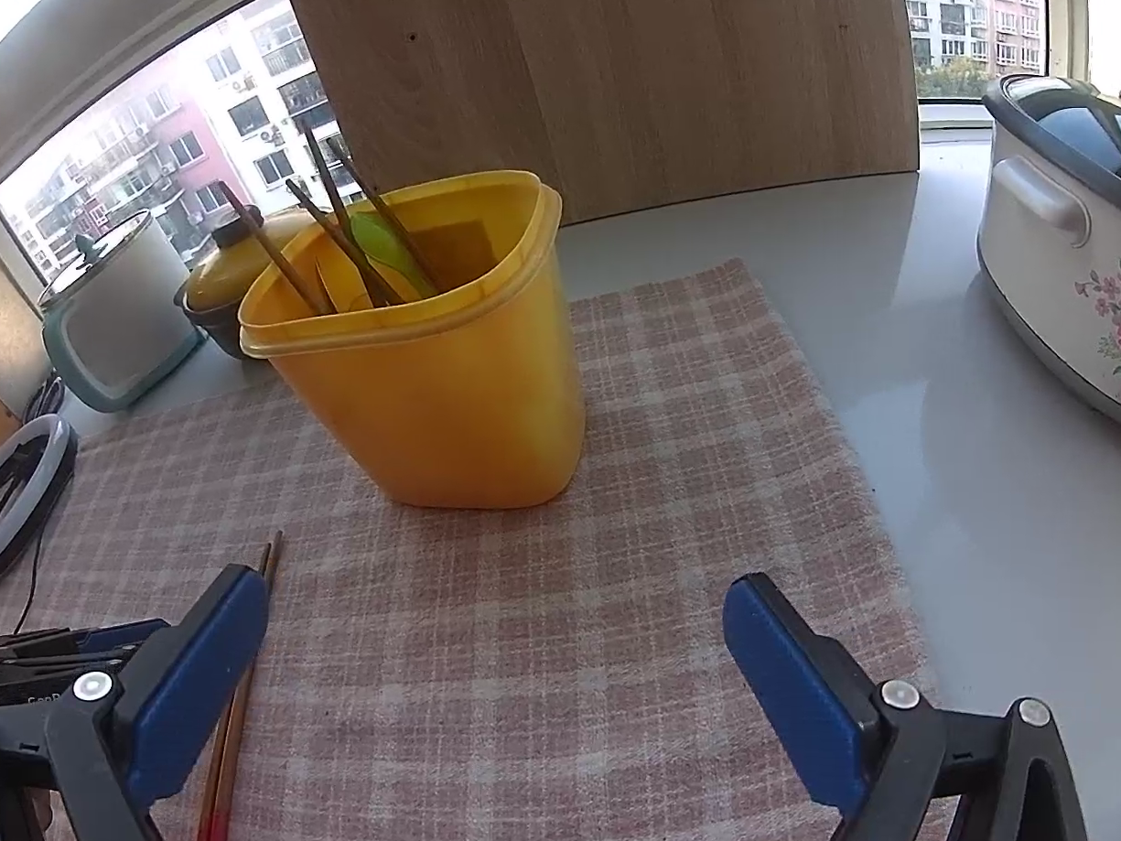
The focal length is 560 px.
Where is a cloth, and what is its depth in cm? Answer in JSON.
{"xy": [394, 732], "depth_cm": 22.4}
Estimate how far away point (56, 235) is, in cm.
62.0
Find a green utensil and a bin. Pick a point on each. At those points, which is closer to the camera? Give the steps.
Green utensil: at (382, 248), depth ~ 28.5 cm
Bin: at (450, 376), depth ~ 21.5 cm
Comparison: 21.5 < 28.5
Answer: bin
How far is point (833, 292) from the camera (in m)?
0.335
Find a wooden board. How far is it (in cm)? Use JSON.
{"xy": [597, 1], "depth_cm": 36.3}
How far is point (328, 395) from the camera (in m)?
0.241
